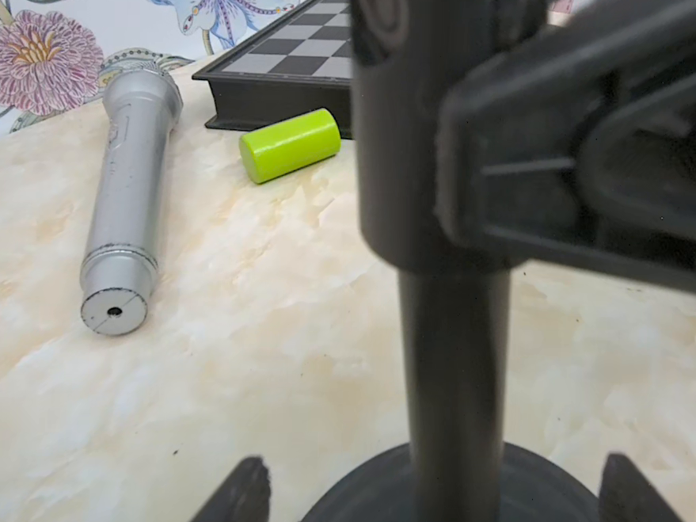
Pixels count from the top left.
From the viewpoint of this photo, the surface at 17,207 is 0.363 m away.
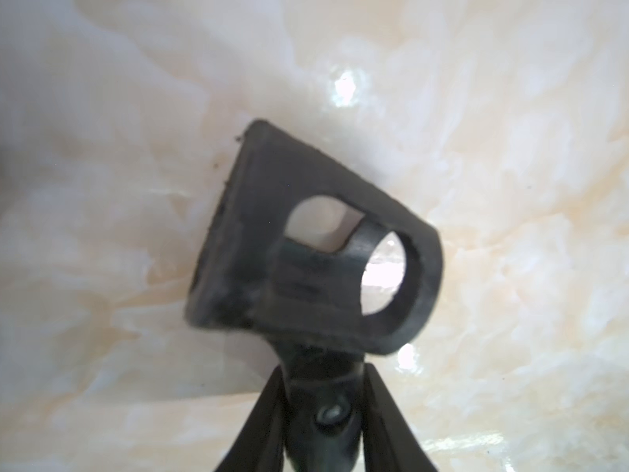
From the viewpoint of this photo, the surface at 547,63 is 0.071 m away.
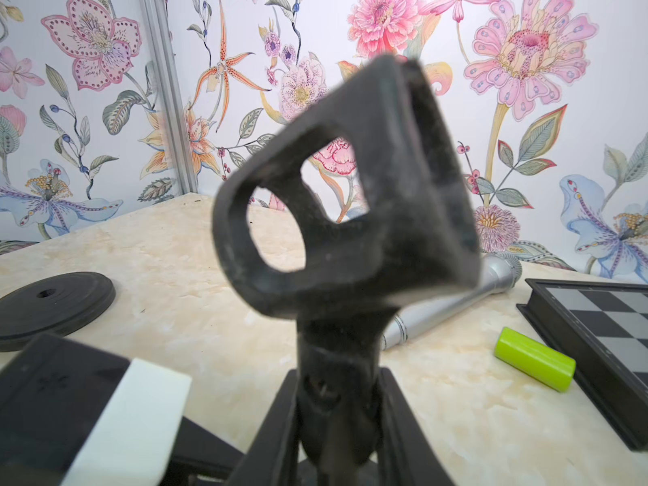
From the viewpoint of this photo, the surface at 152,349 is 0.288 m away.
